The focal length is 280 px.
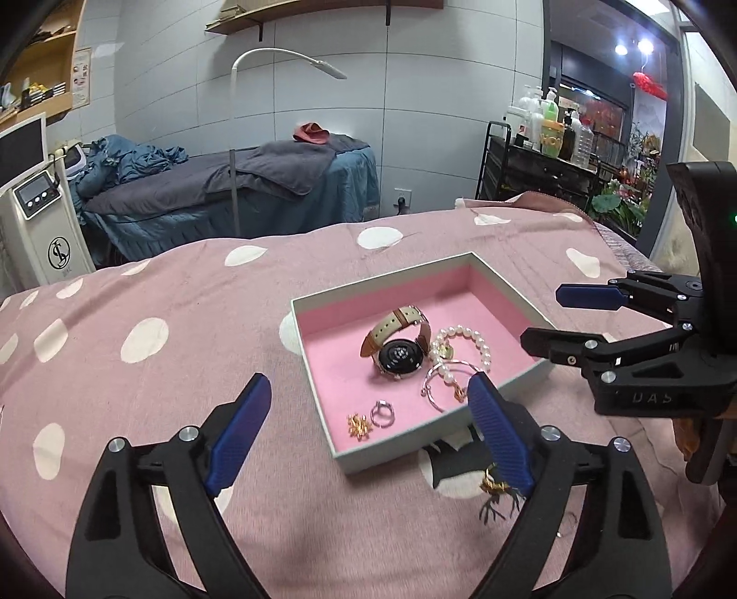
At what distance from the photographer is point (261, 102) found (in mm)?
1176

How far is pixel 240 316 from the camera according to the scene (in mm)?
284

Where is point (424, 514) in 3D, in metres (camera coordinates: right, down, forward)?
(0.037, 0.142, 0.143)

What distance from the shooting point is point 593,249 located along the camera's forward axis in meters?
0.368

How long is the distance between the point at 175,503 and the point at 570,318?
353mm

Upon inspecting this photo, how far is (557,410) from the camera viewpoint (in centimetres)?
18.7

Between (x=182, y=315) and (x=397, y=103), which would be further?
(x=397, y=103)

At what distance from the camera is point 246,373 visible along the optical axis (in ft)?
0.749

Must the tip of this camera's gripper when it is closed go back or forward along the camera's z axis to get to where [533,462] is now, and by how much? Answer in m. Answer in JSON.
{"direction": "back", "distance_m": 0.070}

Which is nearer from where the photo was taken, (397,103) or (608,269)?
(608,269)

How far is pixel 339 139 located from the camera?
92.9 cm

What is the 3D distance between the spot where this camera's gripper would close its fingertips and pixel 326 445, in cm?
9.7

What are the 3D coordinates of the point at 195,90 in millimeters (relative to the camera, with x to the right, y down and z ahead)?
(-1071, -1286, 1150)

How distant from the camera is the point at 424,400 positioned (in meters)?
0.215

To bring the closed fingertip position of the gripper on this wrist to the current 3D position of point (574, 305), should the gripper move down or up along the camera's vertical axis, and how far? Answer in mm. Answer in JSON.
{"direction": "up", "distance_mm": 29}

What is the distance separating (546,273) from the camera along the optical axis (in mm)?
322

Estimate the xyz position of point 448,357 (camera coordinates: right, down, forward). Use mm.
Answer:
(72, 53, 242)

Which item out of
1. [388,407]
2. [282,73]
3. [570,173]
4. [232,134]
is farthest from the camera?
[232,134]

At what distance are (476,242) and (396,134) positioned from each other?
1050mm

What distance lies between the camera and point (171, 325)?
0.266 m

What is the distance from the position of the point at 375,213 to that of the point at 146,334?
1.034 metres

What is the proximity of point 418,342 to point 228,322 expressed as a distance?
19.6 cm

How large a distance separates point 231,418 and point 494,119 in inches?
55.29

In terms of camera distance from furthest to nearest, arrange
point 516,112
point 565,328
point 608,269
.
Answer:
point 516,112, point 608,269, point 565,328

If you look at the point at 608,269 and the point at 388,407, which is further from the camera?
the point at 608,269

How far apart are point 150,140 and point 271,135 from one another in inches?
45.25

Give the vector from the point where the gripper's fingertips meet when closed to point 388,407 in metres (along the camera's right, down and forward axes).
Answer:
(0.017, 0.052, 0.081)
